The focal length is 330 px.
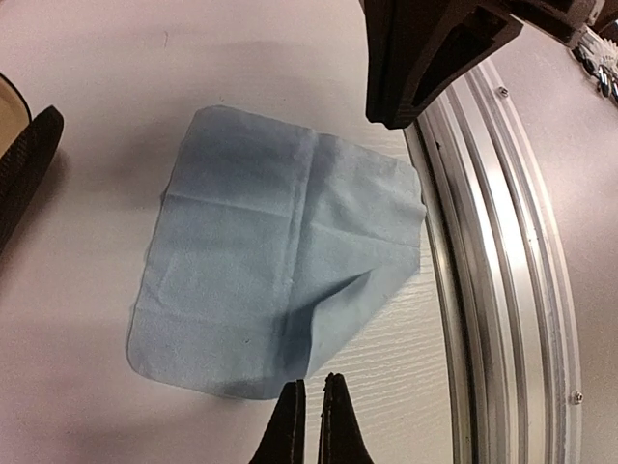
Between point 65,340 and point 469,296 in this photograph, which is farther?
point 469,296

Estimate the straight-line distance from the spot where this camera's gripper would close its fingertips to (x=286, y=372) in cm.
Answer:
4.6

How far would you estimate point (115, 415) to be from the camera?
0.367 ft

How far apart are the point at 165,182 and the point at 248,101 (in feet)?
0.213

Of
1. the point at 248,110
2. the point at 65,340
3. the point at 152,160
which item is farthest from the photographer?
the point at 248,110

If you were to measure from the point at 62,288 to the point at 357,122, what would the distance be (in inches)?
7.16

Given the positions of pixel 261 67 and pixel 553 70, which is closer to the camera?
pixel 261 67

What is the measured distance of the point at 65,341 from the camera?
11.5 cm

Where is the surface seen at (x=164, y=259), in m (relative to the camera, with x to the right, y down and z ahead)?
(-0.060, 0.015, 0.138)

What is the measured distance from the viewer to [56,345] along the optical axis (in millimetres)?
113

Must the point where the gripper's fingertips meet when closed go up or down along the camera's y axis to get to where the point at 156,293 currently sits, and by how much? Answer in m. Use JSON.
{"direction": "up", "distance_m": 0.023}

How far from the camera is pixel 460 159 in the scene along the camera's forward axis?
18.9 centimetres

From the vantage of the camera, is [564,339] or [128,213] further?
[564,339]

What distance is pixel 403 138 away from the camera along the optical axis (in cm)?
19.5

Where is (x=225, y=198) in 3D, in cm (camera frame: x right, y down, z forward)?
(-3.5, -1.3, 15.4)

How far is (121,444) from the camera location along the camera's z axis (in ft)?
0.354

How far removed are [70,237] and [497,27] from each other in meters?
0.206

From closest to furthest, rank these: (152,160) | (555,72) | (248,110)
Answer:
(152,160) < (248,110) < (555,72)

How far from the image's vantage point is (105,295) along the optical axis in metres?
0.127

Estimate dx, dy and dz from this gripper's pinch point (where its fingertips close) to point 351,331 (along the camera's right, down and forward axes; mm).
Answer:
(25, -3, 57)

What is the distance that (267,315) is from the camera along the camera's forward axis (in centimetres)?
14.3

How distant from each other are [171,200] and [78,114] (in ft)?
0.258

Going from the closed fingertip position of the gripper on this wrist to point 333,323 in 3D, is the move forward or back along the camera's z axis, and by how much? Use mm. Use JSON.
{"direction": "forward", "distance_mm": 56}

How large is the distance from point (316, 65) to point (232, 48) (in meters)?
0.055

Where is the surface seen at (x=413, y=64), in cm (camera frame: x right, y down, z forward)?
(4.3, -6.1, 10.8)

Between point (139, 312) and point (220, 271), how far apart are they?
4.1cm

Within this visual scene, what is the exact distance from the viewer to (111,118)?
151 mm
